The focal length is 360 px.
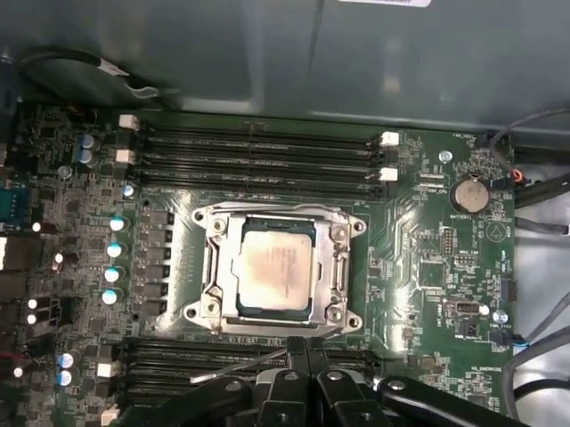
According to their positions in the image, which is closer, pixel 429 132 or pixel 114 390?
pixel 114 390

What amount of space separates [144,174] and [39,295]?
3.63 inches

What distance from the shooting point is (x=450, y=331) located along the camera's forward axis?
207 millimetres

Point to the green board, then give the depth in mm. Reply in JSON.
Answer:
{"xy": [427, 268], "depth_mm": 209}

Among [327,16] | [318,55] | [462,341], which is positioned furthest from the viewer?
[462,341]

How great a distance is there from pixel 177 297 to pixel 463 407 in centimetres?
15.4

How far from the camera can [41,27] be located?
0.142 meters

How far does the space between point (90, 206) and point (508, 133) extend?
252 millimetres

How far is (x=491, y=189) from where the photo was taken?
0.214m

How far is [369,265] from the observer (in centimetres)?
20.8

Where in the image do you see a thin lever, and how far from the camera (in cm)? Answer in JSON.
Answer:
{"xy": [236, 366], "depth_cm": 19.3}

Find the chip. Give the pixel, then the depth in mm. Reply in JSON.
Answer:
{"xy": [272, 271], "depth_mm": 198}

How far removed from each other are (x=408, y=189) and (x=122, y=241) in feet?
0.564

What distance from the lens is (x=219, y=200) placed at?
20.9 centimetres

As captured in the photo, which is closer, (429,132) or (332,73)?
(332,73)

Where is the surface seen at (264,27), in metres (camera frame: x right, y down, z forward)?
(-0.007, -0.071, 0.131)

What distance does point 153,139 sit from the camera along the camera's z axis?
8.14 inches

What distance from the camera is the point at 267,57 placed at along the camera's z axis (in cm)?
15.2

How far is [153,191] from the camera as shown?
0.682 ft

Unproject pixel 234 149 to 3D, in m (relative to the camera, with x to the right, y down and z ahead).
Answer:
(-0.028, -0.040, 0.209)

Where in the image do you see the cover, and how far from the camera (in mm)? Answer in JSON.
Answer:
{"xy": [277, 216], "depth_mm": 205}
